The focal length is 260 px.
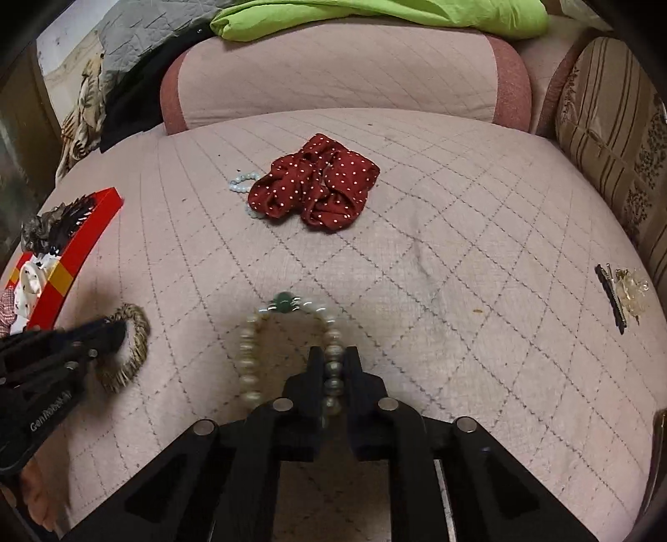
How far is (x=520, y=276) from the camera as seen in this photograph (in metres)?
0.140

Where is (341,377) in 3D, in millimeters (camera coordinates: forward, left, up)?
(110, -5, -40)

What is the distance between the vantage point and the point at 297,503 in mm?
85

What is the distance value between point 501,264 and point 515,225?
5.4cm

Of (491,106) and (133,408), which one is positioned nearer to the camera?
(133,408)

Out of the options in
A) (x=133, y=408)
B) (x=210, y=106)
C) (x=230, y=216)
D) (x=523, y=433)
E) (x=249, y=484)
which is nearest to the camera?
(x=249, y=484)

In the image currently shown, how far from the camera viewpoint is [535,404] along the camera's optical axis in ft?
0.309

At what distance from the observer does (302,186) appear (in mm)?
162

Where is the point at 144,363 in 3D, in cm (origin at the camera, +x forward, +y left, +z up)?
(12.8, 11.8, -4.8)

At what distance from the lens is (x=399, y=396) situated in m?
0.112

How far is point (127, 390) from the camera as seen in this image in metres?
0.117

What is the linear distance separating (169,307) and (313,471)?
13.6 centimetres

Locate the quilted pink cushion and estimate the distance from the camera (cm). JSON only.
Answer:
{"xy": [459, 250], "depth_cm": 15.6}

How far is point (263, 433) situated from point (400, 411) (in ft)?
0.139

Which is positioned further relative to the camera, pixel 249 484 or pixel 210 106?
pixel 210 106

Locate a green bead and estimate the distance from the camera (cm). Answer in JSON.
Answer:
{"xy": [284, 302], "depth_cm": 14.3}

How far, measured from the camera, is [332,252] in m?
0.165

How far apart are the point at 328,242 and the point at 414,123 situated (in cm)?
25.4

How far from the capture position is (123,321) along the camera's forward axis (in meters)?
0.144
